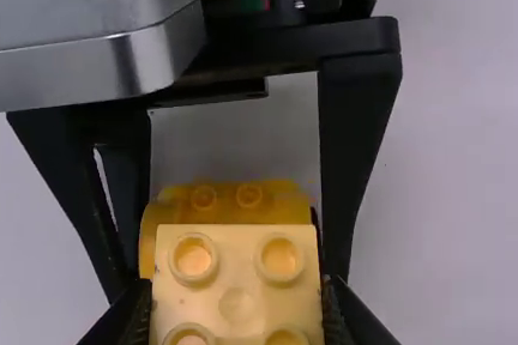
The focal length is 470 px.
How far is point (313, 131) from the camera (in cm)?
20.2
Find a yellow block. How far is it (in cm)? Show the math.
Location: (235, 336)
Edges: (151, 318), (321, 318)
Span in pixels = 321 - 151 = 170 px
Actual span ≈ 3.1 cm
Distance = focal length × actual span / span in pixels = 470 × 3.1 / 170 = 8.6 cm
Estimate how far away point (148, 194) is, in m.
0.18
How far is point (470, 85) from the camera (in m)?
0.21
